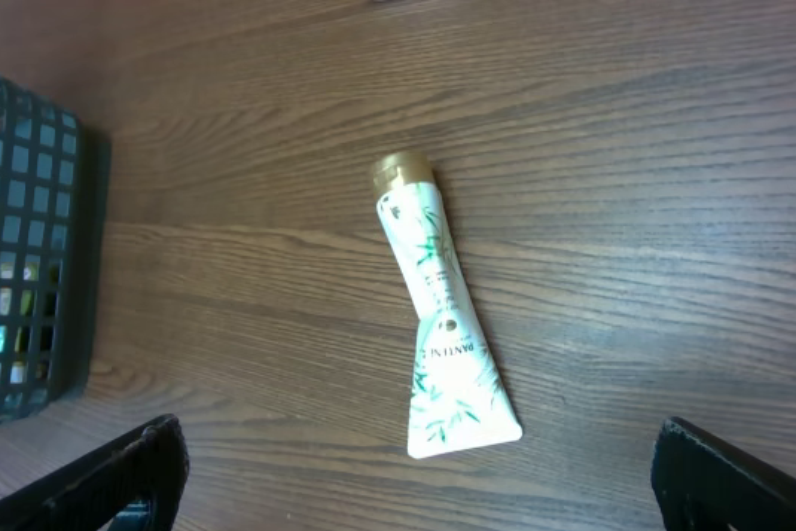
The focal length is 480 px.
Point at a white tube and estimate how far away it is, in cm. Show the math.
Location: (461, 418)
Endpoints: (410, 152), (466, 448)
Apparent size = sqrt((466 - 410)**2 + (448 - 152)**2) = 301 px
Actual size ~ 20.9 cm
Distance = focal length * actual size / apparent size = 480 * 20.9 / 301 = 33.3 cm
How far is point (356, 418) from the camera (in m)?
0.388
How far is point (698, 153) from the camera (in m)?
0.302
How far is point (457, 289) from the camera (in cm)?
32.5
